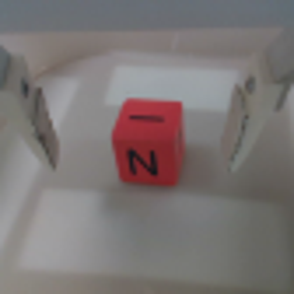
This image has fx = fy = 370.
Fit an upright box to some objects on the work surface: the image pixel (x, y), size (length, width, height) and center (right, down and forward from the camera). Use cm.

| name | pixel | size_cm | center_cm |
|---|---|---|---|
| red letter cube | [148, 134] | [3.6, 3.5, 3.8] | [0.3, -0.1, 21.3] |

